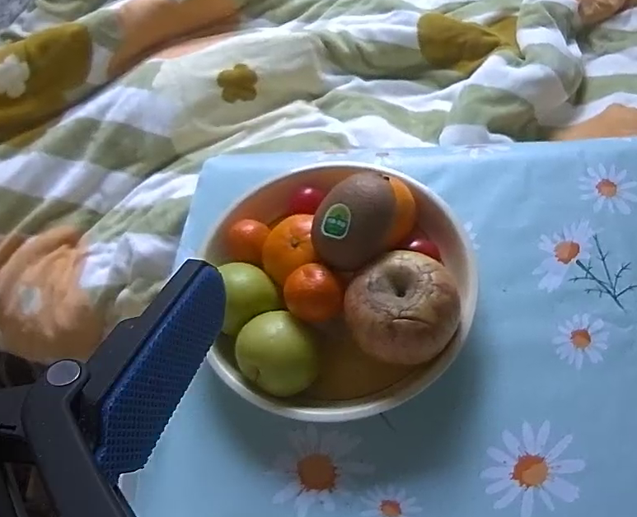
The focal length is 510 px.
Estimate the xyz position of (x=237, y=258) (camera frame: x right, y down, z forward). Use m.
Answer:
(-0.060, 0.001, 0.376)

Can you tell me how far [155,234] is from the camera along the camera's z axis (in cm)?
63.6

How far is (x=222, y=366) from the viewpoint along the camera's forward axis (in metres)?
0.33

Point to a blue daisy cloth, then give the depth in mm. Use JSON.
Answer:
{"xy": [610, 400], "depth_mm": 295}

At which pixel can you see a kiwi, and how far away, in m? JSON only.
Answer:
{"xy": [354, 221], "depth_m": 0.307}

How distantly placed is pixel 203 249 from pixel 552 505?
29.6 centimetres

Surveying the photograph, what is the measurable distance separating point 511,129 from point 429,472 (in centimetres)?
44.7

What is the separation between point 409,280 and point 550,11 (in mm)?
662

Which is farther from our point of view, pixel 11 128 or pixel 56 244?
pixel 11 128

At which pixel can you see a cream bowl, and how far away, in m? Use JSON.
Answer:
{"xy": [459, 244], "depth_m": 0.344}

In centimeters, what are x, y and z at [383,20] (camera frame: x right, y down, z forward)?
(9.8, -38.6, 75.8)

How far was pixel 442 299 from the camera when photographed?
0.29 metres

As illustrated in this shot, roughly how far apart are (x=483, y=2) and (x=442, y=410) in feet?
2.60

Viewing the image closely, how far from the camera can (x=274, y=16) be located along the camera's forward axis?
864 millimetres

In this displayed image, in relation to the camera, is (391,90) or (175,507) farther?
(391,90)

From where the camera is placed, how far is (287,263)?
0.35 metres

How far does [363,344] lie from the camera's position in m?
0.30

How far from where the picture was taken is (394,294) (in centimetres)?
30.1

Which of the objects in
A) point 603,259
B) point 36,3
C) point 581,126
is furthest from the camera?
point 36,3

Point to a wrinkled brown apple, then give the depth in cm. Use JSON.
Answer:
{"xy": [404, 307], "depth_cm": 28.7}

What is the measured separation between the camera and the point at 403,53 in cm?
74.2
